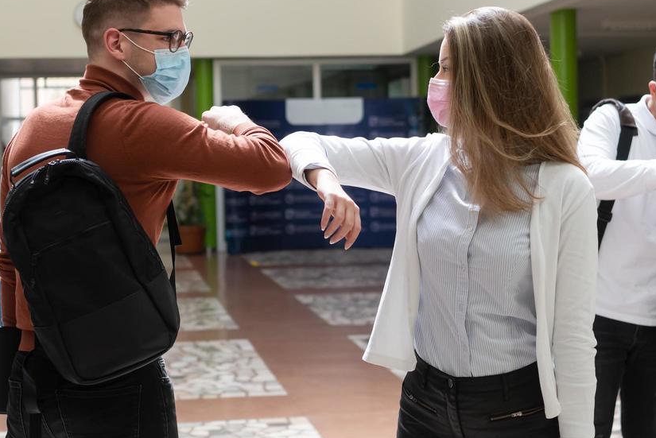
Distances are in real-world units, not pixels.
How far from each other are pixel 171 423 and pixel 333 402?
445 cm

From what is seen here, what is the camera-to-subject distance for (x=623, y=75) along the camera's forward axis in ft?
64.3

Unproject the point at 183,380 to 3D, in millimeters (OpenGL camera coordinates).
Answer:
(-939, -1047, -7335)

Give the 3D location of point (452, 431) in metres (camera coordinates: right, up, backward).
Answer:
(0.25, -0.42, -2.25)

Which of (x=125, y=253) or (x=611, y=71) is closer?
(x=125, y=253)

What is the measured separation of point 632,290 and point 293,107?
13.5 metres

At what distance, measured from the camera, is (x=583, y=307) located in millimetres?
2208

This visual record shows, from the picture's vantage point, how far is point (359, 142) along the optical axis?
247 cm

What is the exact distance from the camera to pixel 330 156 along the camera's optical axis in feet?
8.07

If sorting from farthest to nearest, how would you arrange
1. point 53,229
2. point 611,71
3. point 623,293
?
point 611,71 > point 623,293 > point 53,229

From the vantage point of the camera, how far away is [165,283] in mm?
2135

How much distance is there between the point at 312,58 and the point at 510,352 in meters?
15.6

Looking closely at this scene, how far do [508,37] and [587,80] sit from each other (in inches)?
779

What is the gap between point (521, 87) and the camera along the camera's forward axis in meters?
2.25

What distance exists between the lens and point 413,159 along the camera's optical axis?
2.44 meters

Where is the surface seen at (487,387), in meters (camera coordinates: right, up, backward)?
(0.31, -0.33, -2.22)

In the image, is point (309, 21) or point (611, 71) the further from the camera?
point (611, 71)

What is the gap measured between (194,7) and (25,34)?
2.44m

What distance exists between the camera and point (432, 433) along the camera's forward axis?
2.30 m

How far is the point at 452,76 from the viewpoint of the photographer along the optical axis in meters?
2.27

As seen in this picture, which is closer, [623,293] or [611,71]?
[623,293]

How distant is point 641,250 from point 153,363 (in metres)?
1.74

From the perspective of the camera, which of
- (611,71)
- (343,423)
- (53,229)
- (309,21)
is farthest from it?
(611,71)
